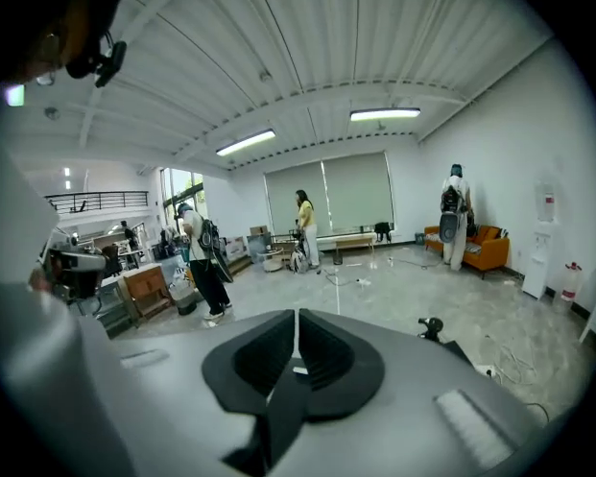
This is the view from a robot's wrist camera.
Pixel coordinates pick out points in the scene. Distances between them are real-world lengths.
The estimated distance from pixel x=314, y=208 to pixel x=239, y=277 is 2.8 meters.
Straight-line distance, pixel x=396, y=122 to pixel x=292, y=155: 2.9 meters.
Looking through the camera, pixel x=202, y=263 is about 1.6 meters away.
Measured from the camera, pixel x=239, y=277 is 3.2 meters away.
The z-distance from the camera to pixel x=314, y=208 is 4.2 meters.
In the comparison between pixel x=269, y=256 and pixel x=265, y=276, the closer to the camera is pixel x=265, y=276.
